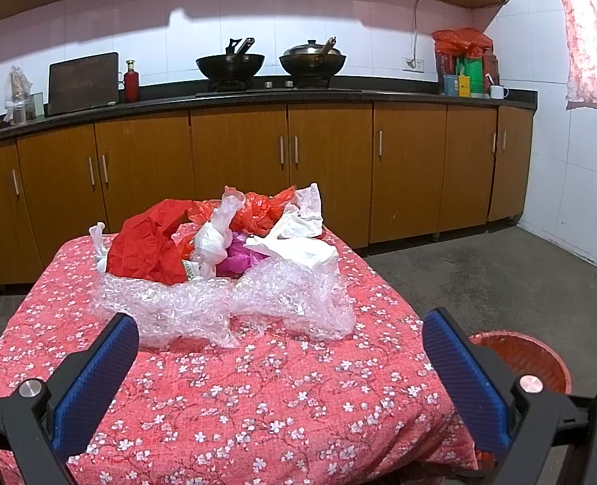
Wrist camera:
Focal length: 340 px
Distance of pixel (43, 373) from the lens? -> 0.28 metres
What's the camera depth reading for pixel (221, 74)? -> 1.34 metres
Please estimate how far pixel (563, 307) lies from pixel (43, 373). -> 1.63 metres
Estimate depth: pixel (563, 307). -> 1.10 metres
Say the depth of pixel (191, 184). -> 1.27 metres
Determine the distance from pixel (221, 74) to pixel (353, 108). -> 0.60 metres
